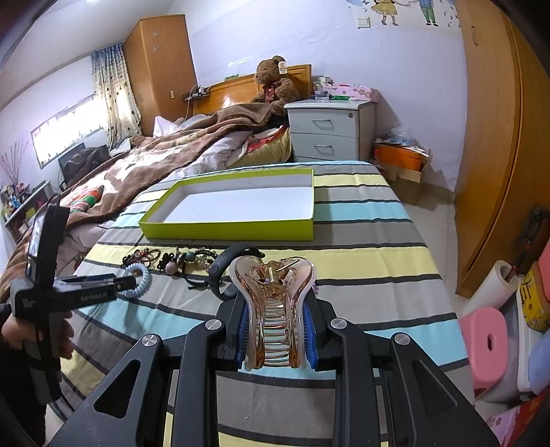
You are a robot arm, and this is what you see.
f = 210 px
Estimate the camera's range to the spot at 175,61. Use cm. Just the number. Answer: 154.8
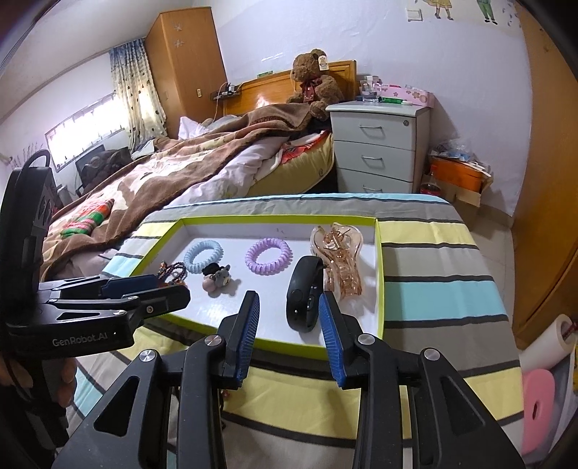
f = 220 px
Estimate the camera's range to the spot at 109,276. Use cm. Just the number. Answer: 28.4
